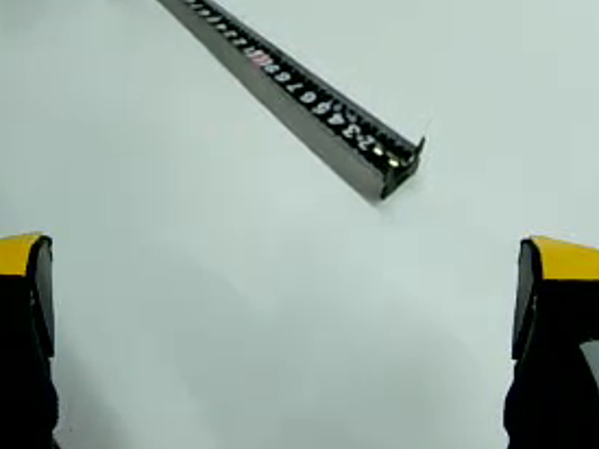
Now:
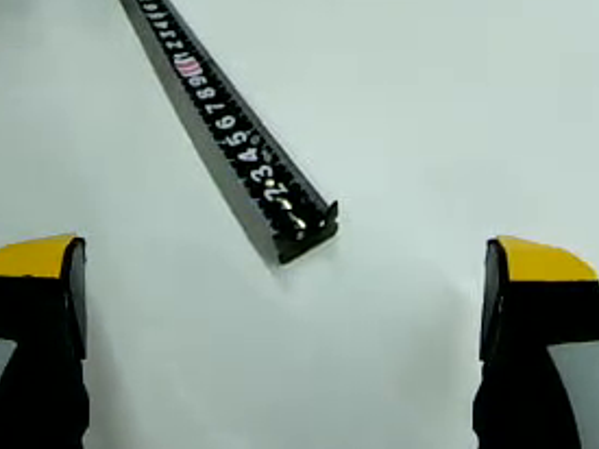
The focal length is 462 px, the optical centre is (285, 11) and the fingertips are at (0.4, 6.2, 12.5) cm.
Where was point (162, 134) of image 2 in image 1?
[248, 121]
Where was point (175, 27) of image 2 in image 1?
[233, 27]
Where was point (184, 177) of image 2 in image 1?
[270, 163]
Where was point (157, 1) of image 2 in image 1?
[208, 7]
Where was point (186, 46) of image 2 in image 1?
[250, 42]
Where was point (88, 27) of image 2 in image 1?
[139, 34]
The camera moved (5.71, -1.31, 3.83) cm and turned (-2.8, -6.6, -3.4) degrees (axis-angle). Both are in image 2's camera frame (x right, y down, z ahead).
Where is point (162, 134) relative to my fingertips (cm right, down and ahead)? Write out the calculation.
Match in image 1: (248, 121)
Lens distortion: small
With the camera's turn undone = (248, 121) rotated by (2.8, 6.6, 3.4) degrees = (296, 96)
Shift in x = 296 − 162 = 134 px
Pixels from centre = 296 − 285 = 11 px
Depth = (focal length × move right − pixels from centre × move ahead) ÷ shift = (462 × 5.71 − 11 × 3.83) ÷ 134 = (2638.02 − 42.13) ÷ 134 = 2595.89 ÷ 134 = 19.4 cm
Right of the camera ≈ -5.5 cm
Down from the camera ≈ 5.4 cm
From the fingertips = (right, down, depth) − fingertips = (-5.5, 5.4, 19.4) − (0.4, 6.2, 12.5) = (-5.9, -0.8, 6.9) cm
Would the fingertips close on that exact spot? no
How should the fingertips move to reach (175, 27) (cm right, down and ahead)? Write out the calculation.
Match in image 1: (233, 27)
Lens distortion: small
With the camera's turn undone = (233, 27) rotated by (2.8, 6.6, 3.4) degrees = (286, 3)
Shift in x = 286 − 175 = 111 px
Pixels from centre = 286 − 285 = 1 px
Depth = (focal length × move right − pixels from centre × move ahead) ÷ shift = (462 × 5.71 − 1 × 3.83) ÷ 111 = (2638.02 − 3.83) ÷ 111 = 2634.19 ÷ 111 = 23.7 cm
Right of the camera = (x − centre x) × depth ÷ focal length = (175 − 285) × 23.7 ÷ 462 = -5.6 cm
Down from the camera = (y − centre y) × depth ÷ focal length = (27 − 11) × 23.7 ÷ 462 = 0.8 cm
From the fingertips = (right, down, depth) − fingertips = (-5.6, 0.8, 23.7) − (0.4, 6.2, 12.5) = (-6.0, -5.4, 11.2) cm
Would the fingertips close on that exact spot? no
